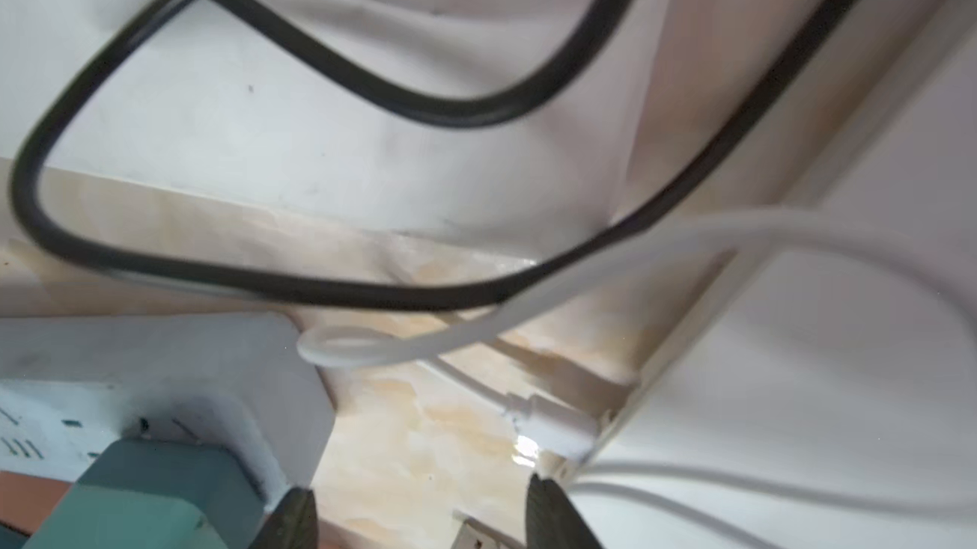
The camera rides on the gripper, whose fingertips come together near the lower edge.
in-plane offset from the gripper's centerline to the charger connector located at (552,431) = 1 in right, then 0 in up
